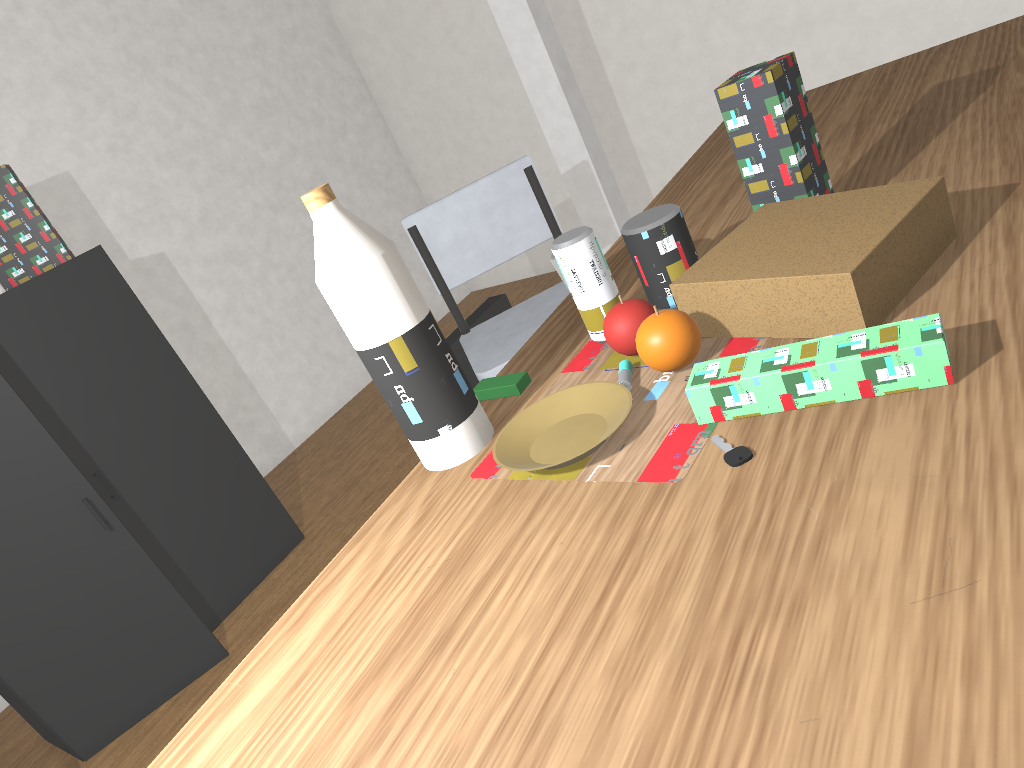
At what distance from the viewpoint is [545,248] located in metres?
4.080

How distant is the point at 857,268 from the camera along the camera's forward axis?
25.07 inches

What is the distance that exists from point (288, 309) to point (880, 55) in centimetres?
269.6

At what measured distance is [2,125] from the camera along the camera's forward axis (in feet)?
8.841

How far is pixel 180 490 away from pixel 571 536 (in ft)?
6.690

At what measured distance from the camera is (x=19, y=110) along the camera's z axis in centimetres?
274.2

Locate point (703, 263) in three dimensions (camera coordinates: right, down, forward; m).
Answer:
(0.205, -0.129, 0.800)

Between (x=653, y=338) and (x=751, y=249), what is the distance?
15.1 centimetres

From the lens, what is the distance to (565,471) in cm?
68.8

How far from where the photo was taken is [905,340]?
0.560 metres

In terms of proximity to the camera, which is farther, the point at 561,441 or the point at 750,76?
the point at 750,76

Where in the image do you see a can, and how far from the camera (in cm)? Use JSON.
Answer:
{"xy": [659, 251], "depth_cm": 86.3}

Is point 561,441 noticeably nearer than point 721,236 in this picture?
Yes

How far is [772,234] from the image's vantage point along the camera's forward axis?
785 millimetres

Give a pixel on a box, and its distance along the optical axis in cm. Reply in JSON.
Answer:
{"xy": [823, 371], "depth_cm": 58.5}

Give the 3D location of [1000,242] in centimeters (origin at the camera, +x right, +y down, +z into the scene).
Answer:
(45.8, -13.3, 70.0)

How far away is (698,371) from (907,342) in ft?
0.547

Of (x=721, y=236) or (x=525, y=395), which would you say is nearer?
(x=525, y=395)

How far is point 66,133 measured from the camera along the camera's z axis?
2858 mm
